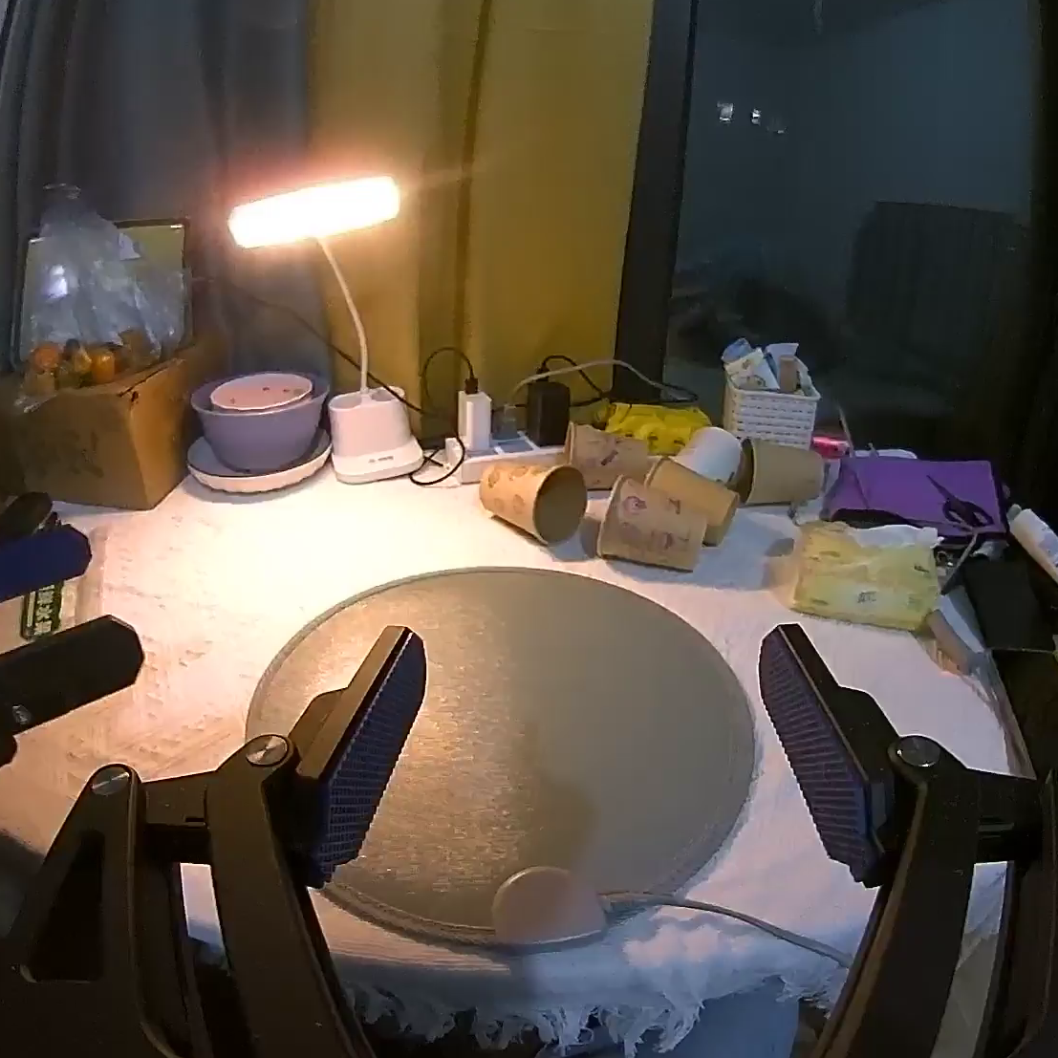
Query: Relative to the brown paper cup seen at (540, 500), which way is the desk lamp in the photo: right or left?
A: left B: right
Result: A
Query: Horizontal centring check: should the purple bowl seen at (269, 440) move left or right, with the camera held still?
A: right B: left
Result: A
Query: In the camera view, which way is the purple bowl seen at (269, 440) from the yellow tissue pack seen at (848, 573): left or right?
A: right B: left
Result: B
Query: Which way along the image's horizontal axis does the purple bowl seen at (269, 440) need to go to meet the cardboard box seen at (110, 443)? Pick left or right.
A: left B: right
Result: A
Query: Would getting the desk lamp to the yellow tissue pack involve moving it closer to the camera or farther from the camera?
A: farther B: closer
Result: B
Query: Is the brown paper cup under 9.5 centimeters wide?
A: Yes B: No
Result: A
